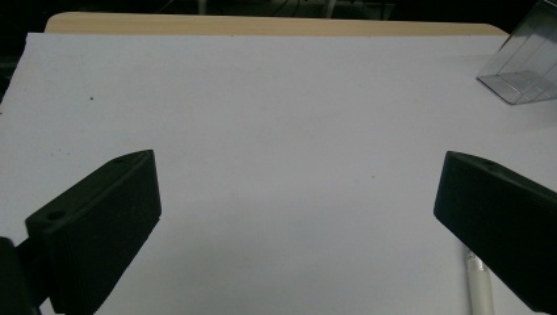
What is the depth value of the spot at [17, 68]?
approximately 24 centimetres
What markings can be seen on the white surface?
A few small dark specks
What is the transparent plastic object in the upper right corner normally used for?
Holding small items
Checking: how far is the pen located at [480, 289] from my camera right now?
approximately 18 centimetres
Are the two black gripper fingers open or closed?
The gripper fingers are open.
